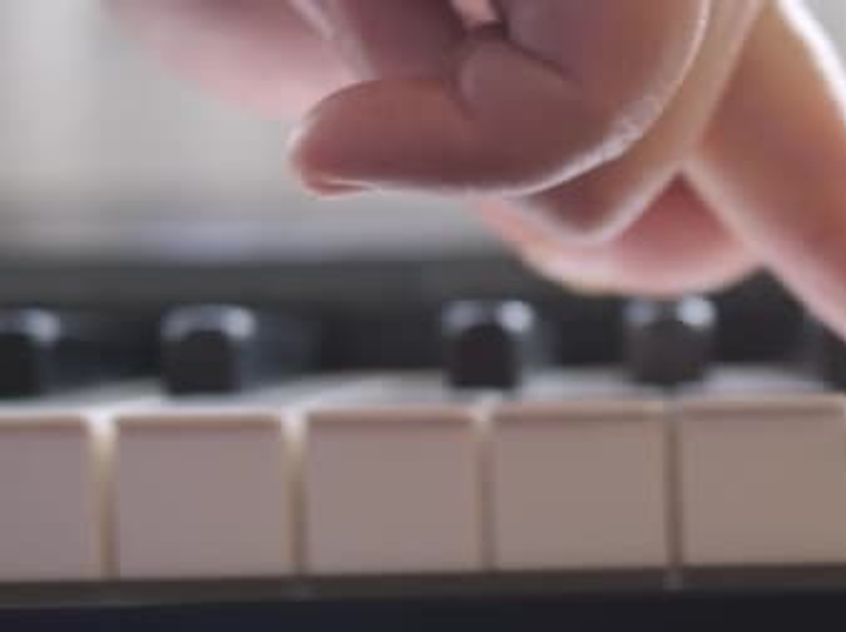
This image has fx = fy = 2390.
1. What's the depth to the black piano key at pixel (232, 349)?
32.0 cm
2. Estimate the real-world distance between the spot at (819, 477) and the black piano key at pixel (232, 349).
9.7 cm
3. From where the camera stands, is the spot at (325, 337) or the spot at (528, 608) closer?
the spot at (528, 608)
4. For this image, determine the depth of the spot at (819, 515).
26.4 cm
5. Checking: how far is the spot at (819, 477) from my camera right now?
26.4 cm
